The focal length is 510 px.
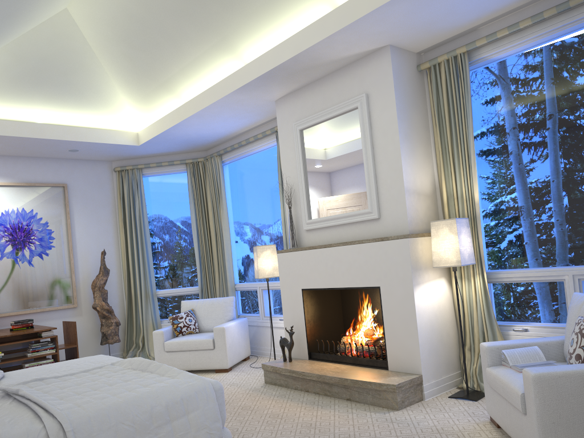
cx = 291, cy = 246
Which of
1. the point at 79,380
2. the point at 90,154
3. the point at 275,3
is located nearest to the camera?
the point at 79,380

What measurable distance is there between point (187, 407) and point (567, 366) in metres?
1.66

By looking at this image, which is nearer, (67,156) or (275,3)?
(275,3)

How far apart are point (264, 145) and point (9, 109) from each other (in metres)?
2.53

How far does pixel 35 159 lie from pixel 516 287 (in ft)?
17.2

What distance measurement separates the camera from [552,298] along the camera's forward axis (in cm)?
324

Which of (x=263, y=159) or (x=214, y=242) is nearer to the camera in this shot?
(x=263, y=159)

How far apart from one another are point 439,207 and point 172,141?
10.6ft

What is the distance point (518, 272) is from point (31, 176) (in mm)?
5179

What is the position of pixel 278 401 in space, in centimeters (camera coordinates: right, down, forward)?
(-10, 115, 374)

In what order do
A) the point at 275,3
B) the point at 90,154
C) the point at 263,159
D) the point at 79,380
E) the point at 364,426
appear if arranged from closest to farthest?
1. the point at 79,380
2. the point at 364,426
3. the point at 275,3
4. the point at 263,159
5. the point at 90,154

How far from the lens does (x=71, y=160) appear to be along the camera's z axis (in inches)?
239

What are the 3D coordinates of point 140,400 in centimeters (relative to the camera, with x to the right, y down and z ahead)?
(-63, 64, 211)

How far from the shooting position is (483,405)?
10.5 ft

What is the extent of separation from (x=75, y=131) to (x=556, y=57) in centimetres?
448

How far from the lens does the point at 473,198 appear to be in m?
3.53

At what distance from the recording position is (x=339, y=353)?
13.7 ft

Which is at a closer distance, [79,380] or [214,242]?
[79,380]

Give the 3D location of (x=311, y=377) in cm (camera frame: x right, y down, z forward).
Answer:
(15, 99, 381)

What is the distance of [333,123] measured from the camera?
406 cm

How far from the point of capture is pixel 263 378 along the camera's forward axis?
4.55 meters

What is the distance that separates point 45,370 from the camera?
2996mm

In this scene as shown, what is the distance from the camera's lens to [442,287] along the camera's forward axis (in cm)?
367
